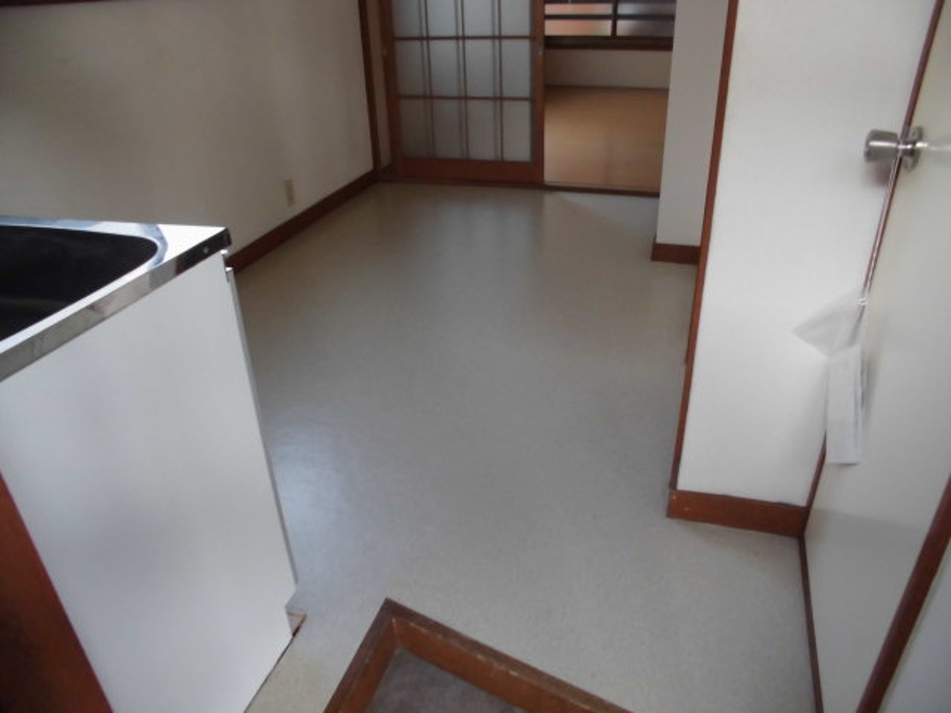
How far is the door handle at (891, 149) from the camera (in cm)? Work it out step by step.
Edge pixels: (863, 150), (926, 146)
Physical size ≈ 9.3 cm
Size in the image = √((926 - 863)² + (150 - 146)²) = 63 px
Focal length ≈ 710 px
Depth = focal length × physical size / size in the image = 710 × 9.3 / 63 = 104.8 cm
